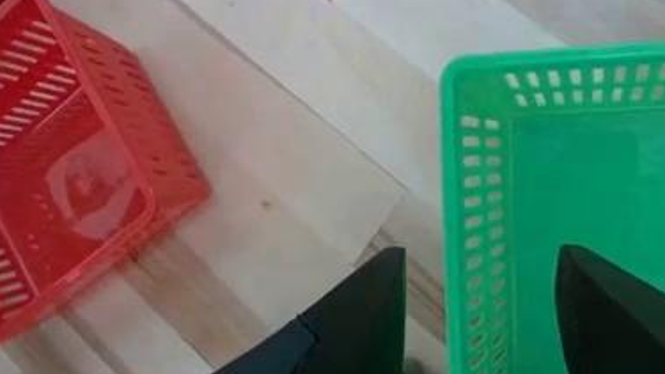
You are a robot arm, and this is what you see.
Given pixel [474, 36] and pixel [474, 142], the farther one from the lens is pixel [474, 36].
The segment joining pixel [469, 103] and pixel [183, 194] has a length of 13.6cm.
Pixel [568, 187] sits 21.8cm from the camera.
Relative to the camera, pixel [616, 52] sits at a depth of 15.9cm.
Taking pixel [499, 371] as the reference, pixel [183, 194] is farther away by 4.4cm.
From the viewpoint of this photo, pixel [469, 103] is 18.8cm away.
